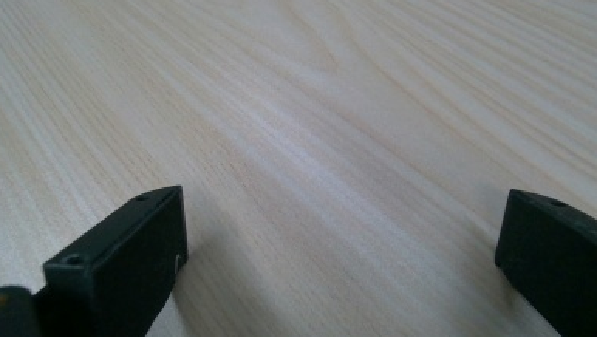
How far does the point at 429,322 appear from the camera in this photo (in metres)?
0.09

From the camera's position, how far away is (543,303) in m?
0.07

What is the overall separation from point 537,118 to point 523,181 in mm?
29

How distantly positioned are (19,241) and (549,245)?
0.14 metres

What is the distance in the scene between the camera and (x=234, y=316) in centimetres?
9.1

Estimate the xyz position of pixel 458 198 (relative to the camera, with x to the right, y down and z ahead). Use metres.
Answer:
(0.051, 0.010, 0.106)

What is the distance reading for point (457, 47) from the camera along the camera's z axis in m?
0.14

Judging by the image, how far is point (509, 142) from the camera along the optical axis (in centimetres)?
11.6

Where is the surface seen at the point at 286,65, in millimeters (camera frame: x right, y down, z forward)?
(-5, -41, 135)

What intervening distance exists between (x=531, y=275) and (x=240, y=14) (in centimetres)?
14.3

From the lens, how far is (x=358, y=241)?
0.10 m

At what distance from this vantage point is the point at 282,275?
9.6 centimetres

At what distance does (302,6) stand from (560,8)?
11.6cm

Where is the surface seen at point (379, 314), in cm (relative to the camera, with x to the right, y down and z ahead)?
(2.2, 4.0, 9.0)

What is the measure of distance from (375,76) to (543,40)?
7.6 cm

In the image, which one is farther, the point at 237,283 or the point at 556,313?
the point at 237,283

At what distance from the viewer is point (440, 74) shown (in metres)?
0.13

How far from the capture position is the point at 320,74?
13.2 cm

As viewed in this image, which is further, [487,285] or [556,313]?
[487,285]

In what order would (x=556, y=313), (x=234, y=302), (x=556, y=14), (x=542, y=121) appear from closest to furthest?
(x=556, y=313) < (x=234, y=302) < (x=542, y=121) < (x=556, y=14)

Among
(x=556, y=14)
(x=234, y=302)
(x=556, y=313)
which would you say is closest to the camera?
(x=556, y=313)

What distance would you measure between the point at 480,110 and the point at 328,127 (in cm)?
5.7

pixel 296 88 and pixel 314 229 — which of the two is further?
pixel 296 88
